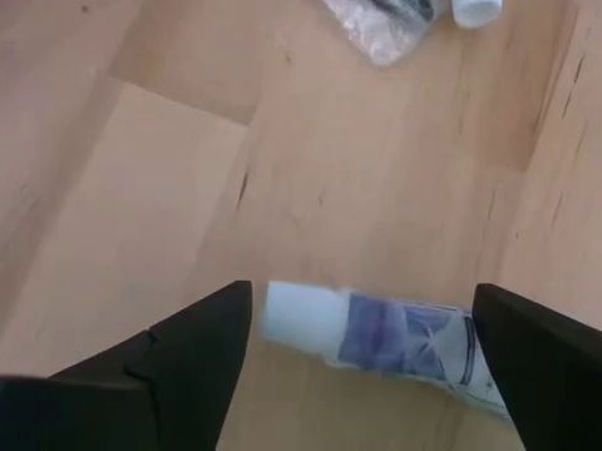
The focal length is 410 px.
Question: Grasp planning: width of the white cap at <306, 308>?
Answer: about 2 cm

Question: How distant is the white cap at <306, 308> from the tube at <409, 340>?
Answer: about 3 cm

